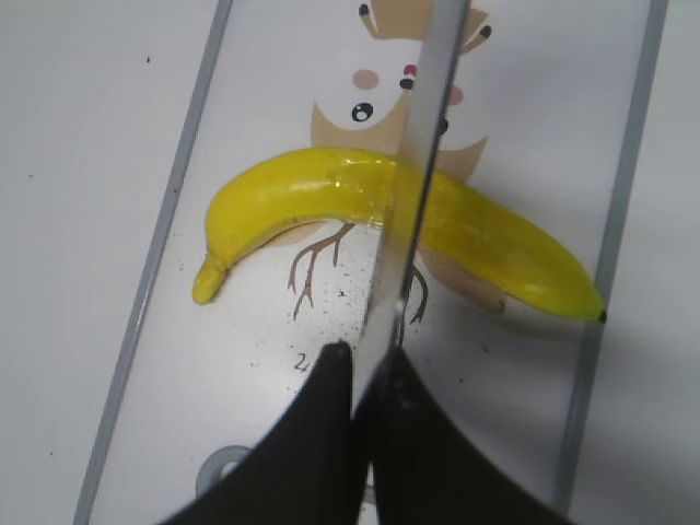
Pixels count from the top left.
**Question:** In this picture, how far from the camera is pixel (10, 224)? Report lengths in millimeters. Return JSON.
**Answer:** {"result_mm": 296}

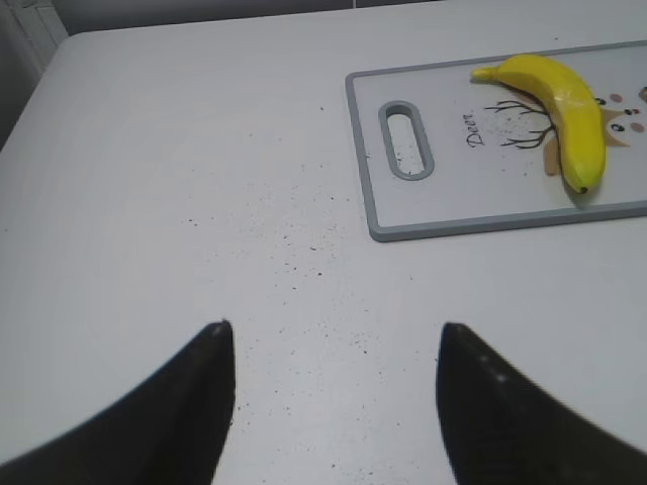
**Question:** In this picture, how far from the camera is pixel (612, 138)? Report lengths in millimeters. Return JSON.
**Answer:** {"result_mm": 452}

